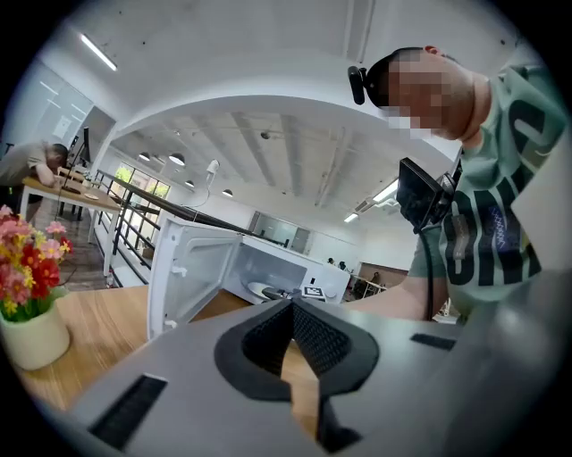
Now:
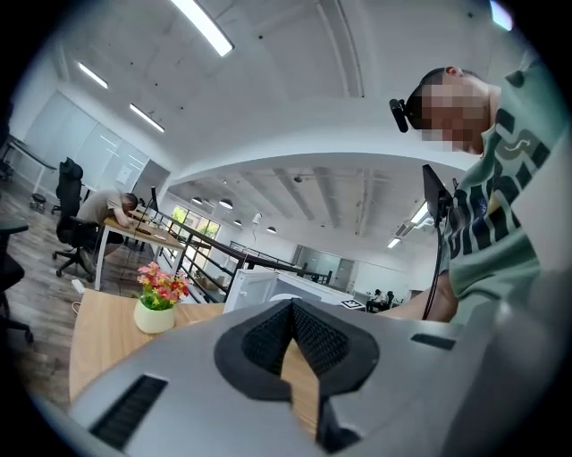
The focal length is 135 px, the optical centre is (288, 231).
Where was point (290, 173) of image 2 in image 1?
[256, 128]
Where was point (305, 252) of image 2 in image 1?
[262, 219]
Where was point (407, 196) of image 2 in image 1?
[373, 174]
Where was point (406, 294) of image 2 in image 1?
[356, 265]
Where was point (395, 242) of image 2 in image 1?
[352, 217]
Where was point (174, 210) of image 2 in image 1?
[119, 169]
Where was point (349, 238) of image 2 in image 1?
[309, 208]
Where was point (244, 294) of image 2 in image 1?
[181, 272]
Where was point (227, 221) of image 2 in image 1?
[178, 182]
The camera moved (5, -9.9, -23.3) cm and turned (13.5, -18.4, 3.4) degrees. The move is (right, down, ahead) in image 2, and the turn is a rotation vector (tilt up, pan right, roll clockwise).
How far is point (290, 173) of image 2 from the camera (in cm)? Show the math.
Match in image 1: (256, 128)
Lens distortion: too large to triangulate
Estimated depth ≈ 407.6 cm
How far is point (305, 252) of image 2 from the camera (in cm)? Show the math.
Match in image 1: (262, 219)
Lens distortion: small
Without the rotation = (262, 219) rotated by (-13.5, 18.4, -3.4) degrees = (306, 251)
Shift in x = 306 - 305 = 1 px, too small to triangulate
Estimated depth ≈ 632.9 cm
